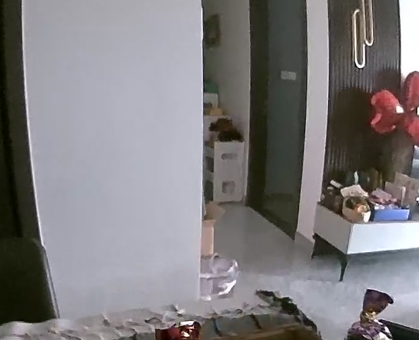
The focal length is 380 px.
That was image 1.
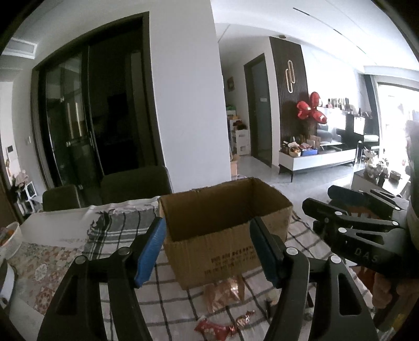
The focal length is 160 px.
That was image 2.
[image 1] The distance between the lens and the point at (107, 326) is 51 centimetres.
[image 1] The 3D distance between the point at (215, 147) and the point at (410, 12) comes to 212 centimetres.
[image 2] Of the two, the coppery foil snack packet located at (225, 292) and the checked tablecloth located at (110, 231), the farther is the checked tablecloth.
